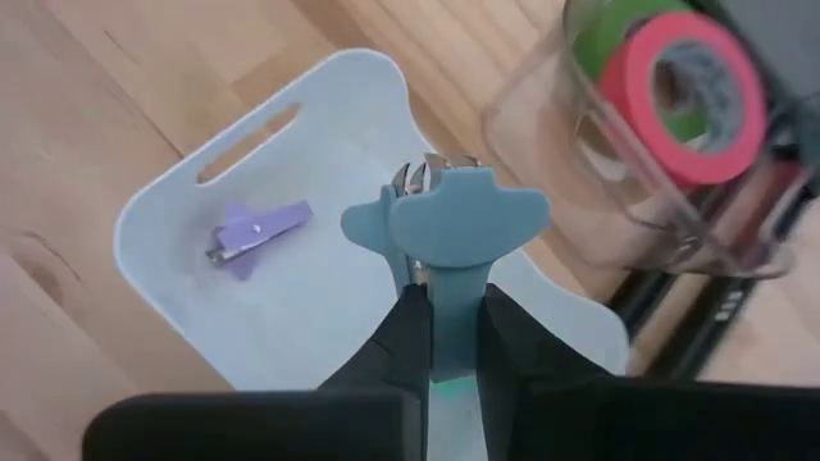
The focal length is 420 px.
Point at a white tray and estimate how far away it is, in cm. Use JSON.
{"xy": [277, 325], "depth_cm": 22.8}
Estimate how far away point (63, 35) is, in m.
0.225
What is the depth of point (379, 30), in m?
0.278
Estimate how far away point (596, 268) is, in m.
0.295
